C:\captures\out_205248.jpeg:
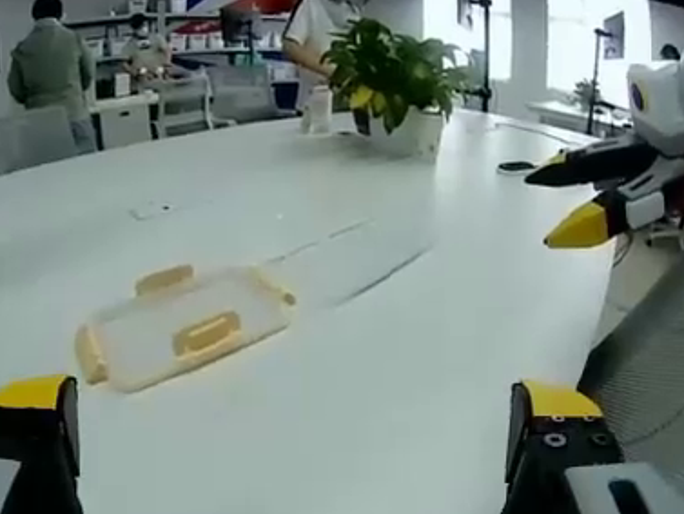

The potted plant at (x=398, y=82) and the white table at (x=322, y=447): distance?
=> About 30.9in
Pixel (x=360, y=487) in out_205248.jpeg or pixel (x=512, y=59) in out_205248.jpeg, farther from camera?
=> Pixel (x=512, y=59) in out_205248.jpeg
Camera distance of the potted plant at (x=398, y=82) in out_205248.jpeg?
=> About 31.7in
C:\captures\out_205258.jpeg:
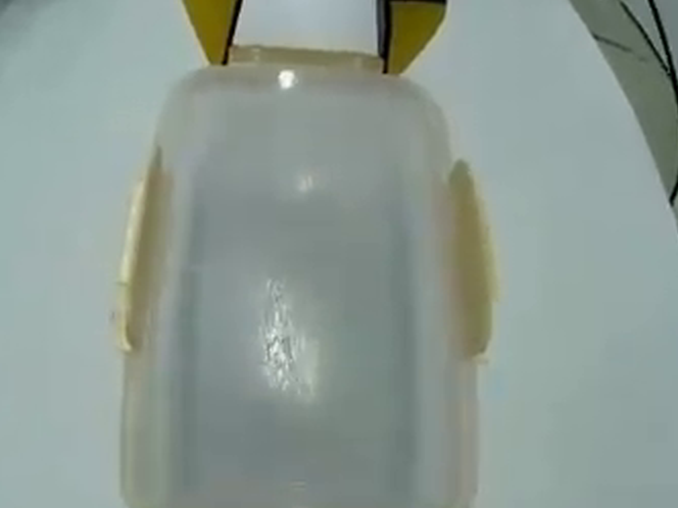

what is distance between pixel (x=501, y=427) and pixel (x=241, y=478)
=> About 5.2in
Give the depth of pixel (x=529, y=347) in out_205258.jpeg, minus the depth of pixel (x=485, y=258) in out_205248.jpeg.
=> -10.2in
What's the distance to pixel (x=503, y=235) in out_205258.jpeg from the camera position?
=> About 9.4in
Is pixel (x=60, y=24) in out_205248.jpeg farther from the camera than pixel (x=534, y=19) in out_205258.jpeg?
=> Yep
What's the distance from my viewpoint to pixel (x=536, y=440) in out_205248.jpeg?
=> About 3.2in
